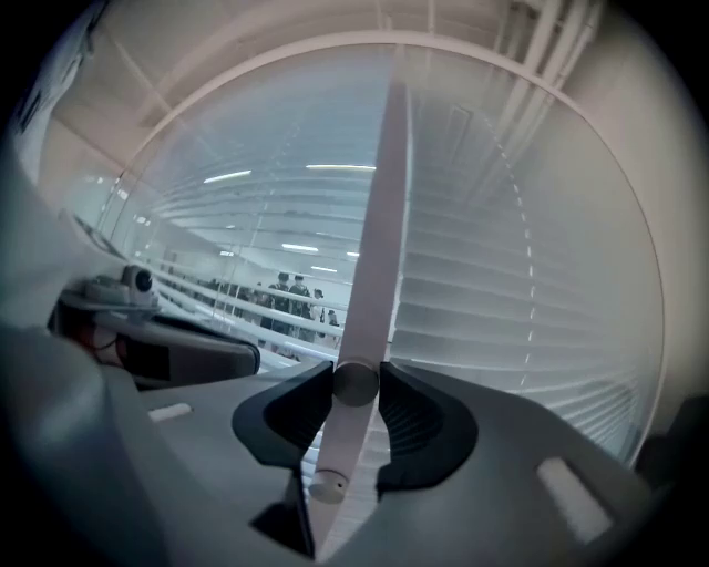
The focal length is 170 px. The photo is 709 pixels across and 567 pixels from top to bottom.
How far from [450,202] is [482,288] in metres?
0.10

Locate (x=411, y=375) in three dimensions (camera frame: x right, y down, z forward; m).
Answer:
(0.030, 0.052, 0.080)

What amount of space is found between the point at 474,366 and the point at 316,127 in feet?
1.29

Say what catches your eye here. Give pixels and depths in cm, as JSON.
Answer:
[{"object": "white tilt wand", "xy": [379, 220], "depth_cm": 12.9}]

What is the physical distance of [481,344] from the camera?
124 millimetres

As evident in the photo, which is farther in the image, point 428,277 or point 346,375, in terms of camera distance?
point 428,277

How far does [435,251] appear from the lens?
146mm

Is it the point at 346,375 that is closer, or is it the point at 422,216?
the point at 346,375

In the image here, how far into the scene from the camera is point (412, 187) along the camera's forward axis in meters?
0.16

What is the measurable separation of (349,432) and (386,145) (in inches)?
10.15

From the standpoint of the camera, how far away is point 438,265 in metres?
0.14

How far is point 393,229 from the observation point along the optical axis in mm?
128

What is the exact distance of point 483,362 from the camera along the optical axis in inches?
4.74

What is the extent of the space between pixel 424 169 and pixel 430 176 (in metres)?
0.01

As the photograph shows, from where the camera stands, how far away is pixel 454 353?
0.411ft

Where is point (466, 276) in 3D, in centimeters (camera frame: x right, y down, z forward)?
(10.3, -0.3, 13.8)

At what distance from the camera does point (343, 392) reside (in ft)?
0.34
